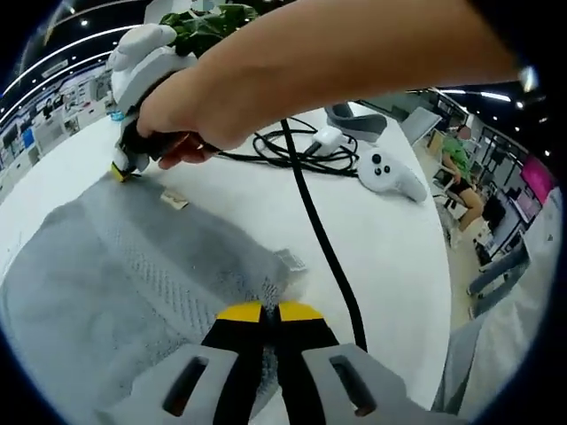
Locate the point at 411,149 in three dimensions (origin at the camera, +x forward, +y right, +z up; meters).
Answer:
(0.523, 0.482, 0.242)

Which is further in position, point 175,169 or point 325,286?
point 175,169

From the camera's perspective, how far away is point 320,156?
0.284m

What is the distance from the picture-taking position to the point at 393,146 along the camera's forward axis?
1.552ft

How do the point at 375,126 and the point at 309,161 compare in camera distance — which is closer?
the point at 309,161

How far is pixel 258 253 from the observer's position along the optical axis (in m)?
0.154

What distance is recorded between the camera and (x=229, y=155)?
0.259m

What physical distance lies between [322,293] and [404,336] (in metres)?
0.091

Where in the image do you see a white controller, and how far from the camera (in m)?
(390,173), 0.236 m

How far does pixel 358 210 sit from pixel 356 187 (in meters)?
0.053

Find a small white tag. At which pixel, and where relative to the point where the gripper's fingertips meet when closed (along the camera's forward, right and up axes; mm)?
(291, 259), offset (30, 13, 14)

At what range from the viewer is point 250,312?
95 mm

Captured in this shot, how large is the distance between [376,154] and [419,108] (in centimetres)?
104.2

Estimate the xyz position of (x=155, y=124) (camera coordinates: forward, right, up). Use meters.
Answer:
(0.088, -0.076, 0.057)

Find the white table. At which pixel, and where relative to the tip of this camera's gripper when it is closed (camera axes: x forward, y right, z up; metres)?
(390, 248), offset (0.058, 0.128, 0.014)

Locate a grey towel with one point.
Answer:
(106, 274)

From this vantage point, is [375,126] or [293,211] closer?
[293,211]

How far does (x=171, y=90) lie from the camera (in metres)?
0.069

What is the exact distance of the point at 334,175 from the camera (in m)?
0.268

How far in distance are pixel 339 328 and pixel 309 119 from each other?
0.497 m

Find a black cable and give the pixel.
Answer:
[322,238]

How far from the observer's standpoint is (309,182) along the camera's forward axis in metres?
0.246

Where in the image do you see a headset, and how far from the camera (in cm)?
[354, 119], 34.3 cm
